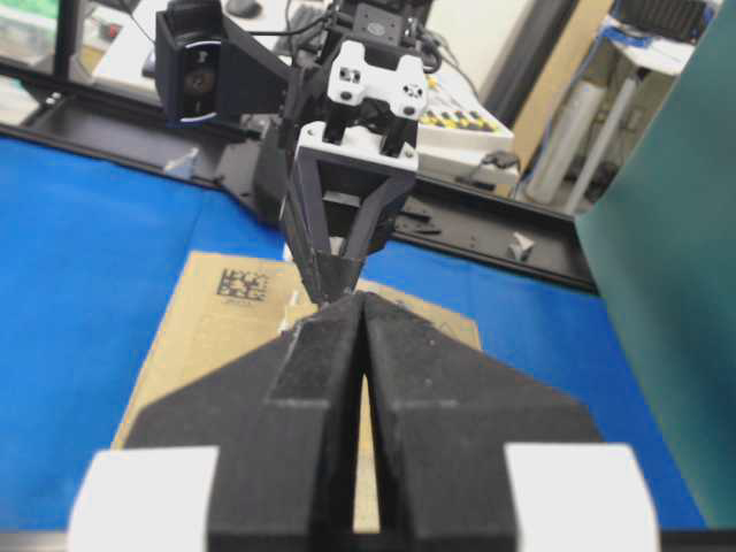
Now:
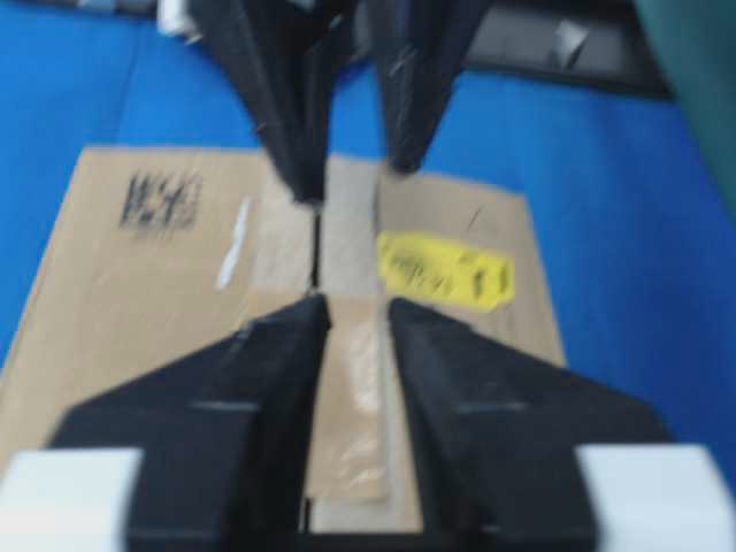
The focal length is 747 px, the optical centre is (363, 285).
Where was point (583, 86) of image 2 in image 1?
[530, 276]
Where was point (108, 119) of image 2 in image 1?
[179, 249]
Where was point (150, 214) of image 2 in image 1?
[236, 290]
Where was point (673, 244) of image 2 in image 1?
[588, 390]
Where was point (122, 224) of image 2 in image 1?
[218, 293]
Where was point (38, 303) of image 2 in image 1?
[167, 328]
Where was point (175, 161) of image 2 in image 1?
[252, 263]
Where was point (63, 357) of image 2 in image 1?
[183, 357]
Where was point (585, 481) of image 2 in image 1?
on the gripper
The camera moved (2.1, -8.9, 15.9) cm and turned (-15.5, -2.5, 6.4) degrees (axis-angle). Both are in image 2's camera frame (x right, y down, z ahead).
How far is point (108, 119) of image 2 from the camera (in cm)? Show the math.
Match in image 1: (179, 249)
Lens distortion: small
Corrected for the turn = (179, 249) rotated by (15.5, 2.5, -6.4) degrees = (191, 61)
Shift in x = 191 − 108 = 83 px
Pixels from centre = 191 − 363 = -172 px
Depth = (focal length × move right − pixels from centre × move ahead) / shift = (747 × 2.1 − (-172) × 15.9) / 83 = (1568.7 − (-2734.8)) / 83 = 4303.5 / 83 = 51.8 cm
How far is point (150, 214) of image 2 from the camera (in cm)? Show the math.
Match in image 1: (236, 290)
Lens distortion: small
Corrected for the turn = (236, 290) rotated by (15.5, 2.5, -6.4) degrees = (256, 97)
Shift in y = 97 − 214 = -117 px
Pixels from centre = 97 − 285 = -188 px
Depth = (focal length × move down − pixels from centre × move ahead) / shift = (747 × (-8.9) − (-188) × 15.9) / (-117) = (-6648.3 − (-2989.2)) / (-117) = -3659.1 / (-117) = 31.3 cm
